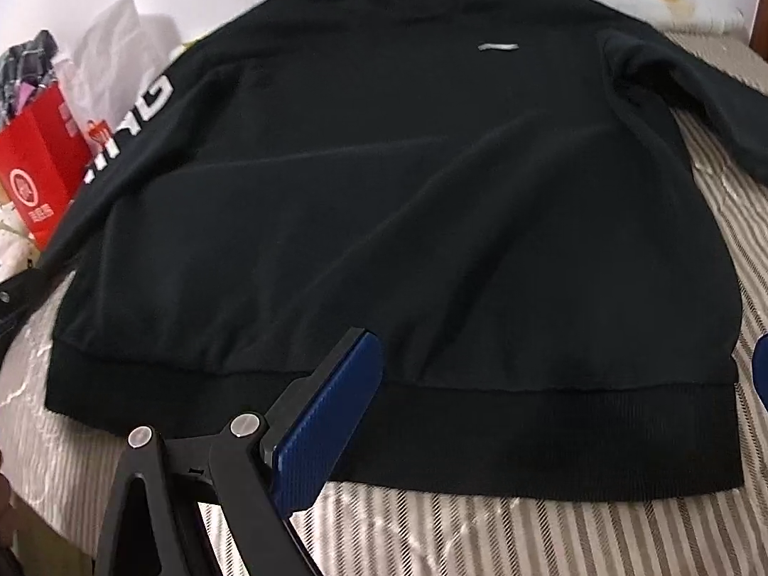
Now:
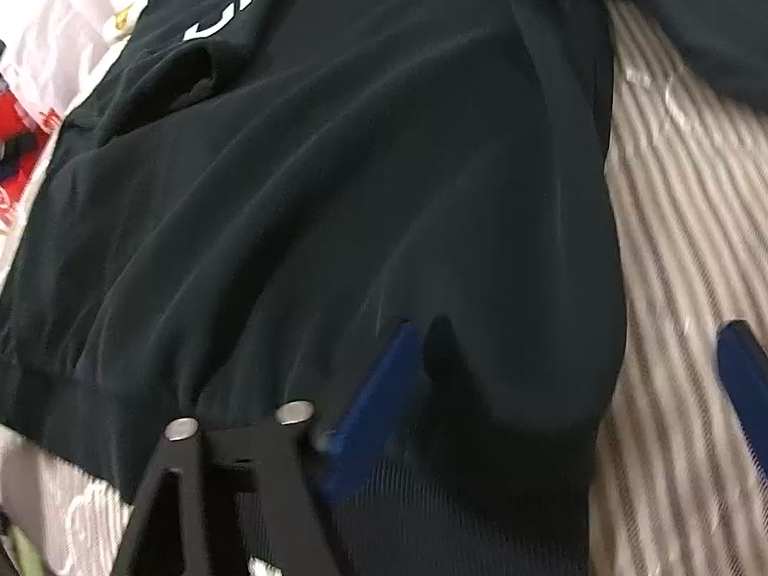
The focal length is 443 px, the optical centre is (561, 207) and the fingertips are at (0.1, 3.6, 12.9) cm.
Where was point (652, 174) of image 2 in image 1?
[724, 228]
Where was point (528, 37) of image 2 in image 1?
[643, 140]
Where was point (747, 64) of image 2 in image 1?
out of view
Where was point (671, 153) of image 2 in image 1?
[733, 217]
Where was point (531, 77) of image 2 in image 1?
[645, 167]
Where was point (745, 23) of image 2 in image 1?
out of view
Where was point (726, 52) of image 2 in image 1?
[762, 151]
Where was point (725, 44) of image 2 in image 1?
[761, 146]
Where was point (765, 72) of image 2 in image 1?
out of view
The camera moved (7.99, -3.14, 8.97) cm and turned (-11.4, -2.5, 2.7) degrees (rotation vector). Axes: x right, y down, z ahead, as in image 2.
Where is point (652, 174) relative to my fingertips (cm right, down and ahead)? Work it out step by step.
Match in image 1: (724, 228)
Lens distortion: too large to triangulate
Depth by eye ~ 17.4 cm
Right of the camera = (x - centre x) * depth / focal length = (652 - 561) * 17.4 / 443 = 3.6 cm
Down from the camera = (y - centre y) * depth / focal length = (174 - 207) * 17.4 / 443 = -1.3 cm
Offset = (right, down, depth) - fingertips = (3.6, -1.3, 17.4) - (0.1, 3.6, 12.9) = (3.5, -4.9, 4.5) cm
Would closing now pinch that exact spot? no
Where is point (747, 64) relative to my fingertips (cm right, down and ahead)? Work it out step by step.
Match in image 1: out of view, so can't triangulate
Depth by eye ~ 19.9 cm
Right of the camera ~ 9.3 cm
Down from the camera ~ -7.1 cm
Offset = (right, down, depth) - fingertips = (9.3, -7.1, 19.9) - (0.1, 3.6, 12.9) = (9.2, -10.7, 7.0) cm
Would closing now pinch that exact spot? no
